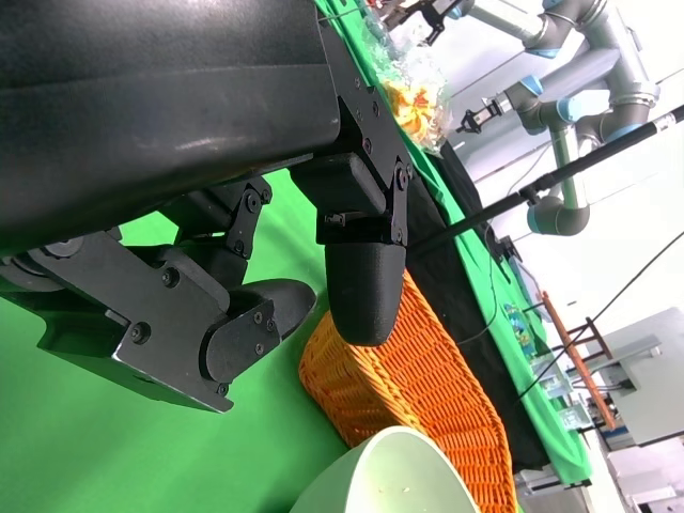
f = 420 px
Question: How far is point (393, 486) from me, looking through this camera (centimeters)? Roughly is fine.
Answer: About 34 cm

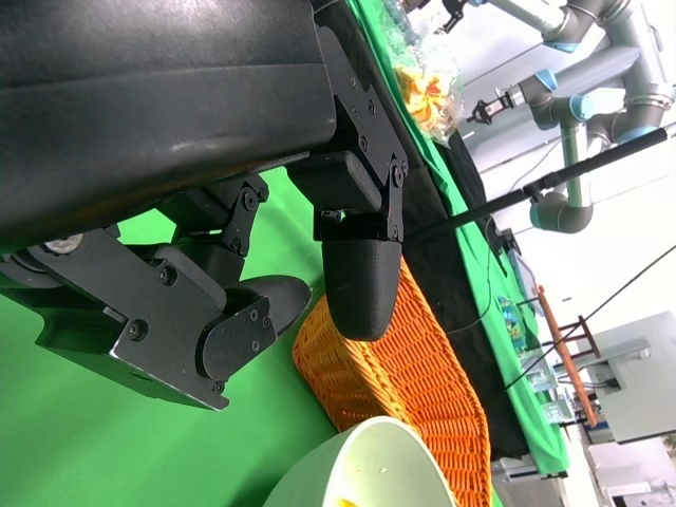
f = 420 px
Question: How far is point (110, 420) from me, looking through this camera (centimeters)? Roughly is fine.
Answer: About 22 cm

